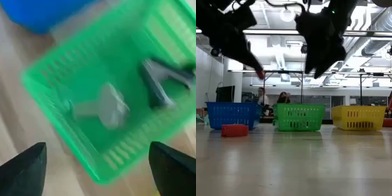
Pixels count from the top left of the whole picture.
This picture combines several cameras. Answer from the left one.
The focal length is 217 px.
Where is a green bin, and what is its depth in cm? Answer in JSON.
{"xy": [130, 86], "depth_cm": 23.2}
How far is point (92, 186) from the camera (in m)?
0.23
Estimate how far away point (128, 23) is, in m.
0.22
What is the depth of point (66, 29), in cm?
24.0
